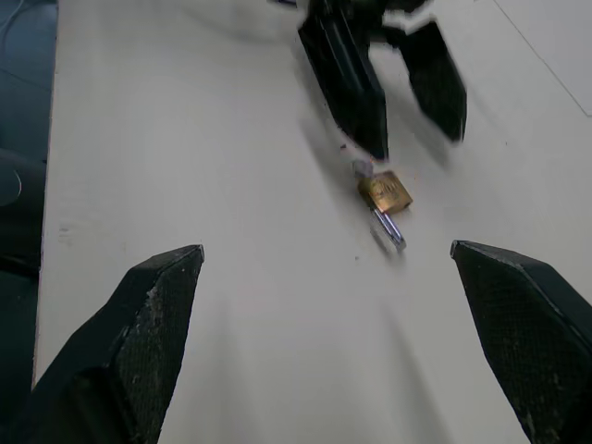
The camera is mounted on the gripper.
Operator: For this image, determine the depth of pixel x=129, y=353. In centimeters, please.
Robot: ~6.1 cm
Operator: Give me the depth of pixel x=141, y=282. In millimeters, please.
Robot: ~72 mm
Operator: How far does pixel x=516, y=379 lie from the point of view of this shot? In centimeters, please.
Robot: ~7.5 cm
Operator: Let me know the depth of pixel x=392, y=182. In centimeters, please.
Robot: ~22.8 cm
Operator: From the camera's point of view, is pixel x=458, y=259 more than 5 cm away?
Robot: yes
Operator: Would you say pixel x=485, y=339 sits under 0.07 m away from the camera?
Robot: no
